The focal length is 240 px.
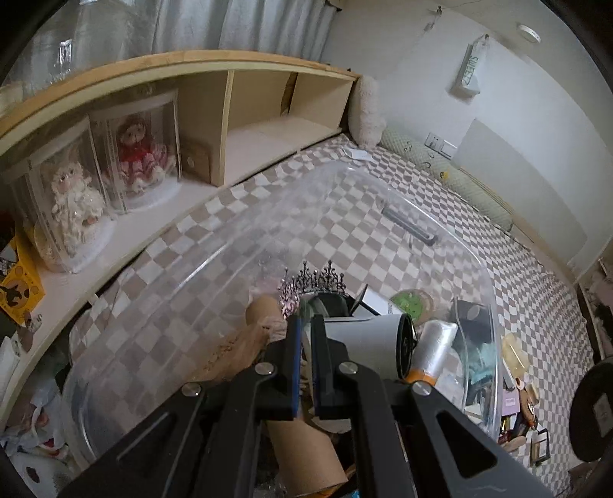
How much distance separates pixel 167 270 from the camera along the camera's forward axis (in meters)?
0.327

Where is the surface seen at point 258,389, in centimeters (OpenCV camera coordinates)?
(-1.5, 4.2, 6.8)

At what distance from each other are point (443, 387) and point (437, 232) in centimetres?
26.7

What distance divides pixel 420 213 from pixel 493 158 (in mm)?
1124

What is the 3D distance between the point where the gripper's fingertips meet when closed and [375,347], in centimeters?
9.6

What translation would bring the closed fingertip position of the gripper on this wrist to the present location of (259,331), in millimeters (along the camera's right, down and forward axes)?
(-38, 23, 59)

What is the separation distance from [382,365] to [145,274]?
0.351 meters

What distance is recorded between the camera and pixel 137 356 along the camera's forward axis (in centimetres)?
23.4

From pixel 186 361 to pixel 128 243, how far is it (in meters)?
0.220

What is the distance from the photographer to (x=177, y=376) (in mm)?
241

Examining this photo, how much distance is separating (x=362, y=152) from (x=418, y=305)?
70.9 cm

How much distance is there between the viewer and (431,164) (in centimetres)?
96.5

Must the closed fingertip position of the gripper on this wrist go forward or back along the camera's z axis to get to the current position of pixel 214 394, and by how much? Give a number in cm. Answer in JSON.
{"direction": "back", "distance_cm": 6.3}

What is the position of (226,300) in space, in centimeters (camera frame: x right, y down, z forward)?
(-11.4, 5.6, 32.9)

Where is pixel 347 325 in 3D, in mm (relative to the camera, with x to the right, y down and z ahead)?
(43, 62, 223)

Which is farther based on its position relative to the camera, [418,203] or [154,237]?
[418,203]

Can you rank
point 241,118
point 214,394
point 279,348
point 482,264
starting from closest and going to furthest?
point 214,394
point 279,348
point 482,264
point 241,118

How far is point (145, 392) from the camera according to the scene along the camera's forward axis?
21.1 centimetres

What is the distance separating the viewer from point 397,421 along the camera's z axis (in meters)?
0.063

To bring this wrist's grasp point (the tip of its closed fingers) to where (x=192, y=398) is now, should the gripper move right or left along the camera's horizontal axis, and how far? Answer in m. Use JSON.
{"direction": "left", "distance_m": 0.036}

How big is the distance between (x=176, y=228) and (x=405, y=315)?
0.390 meters

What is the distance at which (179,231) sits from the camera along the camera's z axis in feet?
1.248

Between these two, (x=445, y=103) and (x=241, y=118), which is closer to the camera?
(x=241, y=118)

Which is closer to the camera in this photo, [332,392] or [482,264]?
[332,392]

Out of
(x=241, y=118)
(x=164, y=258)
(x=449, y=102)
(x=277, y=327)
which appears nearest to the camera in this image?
(x=277, y=327)

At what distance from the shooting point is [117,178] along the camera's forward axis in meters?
0.297

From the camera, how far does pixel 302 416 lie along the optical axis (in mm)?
138
